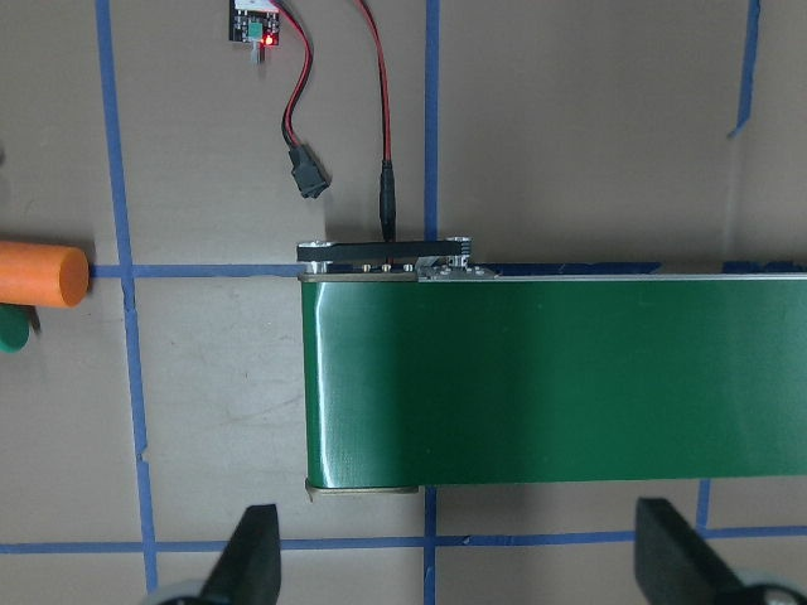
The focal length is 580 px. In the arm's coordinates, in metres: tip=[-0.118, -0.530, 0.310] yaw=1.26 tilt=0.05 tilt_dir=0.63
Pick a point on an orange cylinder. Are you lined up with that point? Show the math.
Orange cylinder: at (40, 276)
Spot straight below the gripper: (412, 336)
Offset right in the image: about -0.263 m
Offset up in the image: about 0.047 m
Image right, in the arm's axes = (cos(yaw), sin(yaw)) = (cos(1.26), sin(1.26)) = (0.306, 0.952)
Image up, in the arm's axes = (-sin(yaw), cos(yaw)) = (-0.952, 0.306)
Move = offset right * image right + offset up * image up = -0.263 * (0.306, 0.952) + 0.047 * (-0.952, 0.306) = (-0.125, -0.236) m
Target = tip + move = (-0.118, -0.530) + (-0.125, -0.236) = (-0.243, -0.766) m
Length of the move = sqrt((-0.125)^2 + (-0.236)^2) = 0.267 m
Lined up (within 0.02 m)? 0.267 >= 0.02, so no
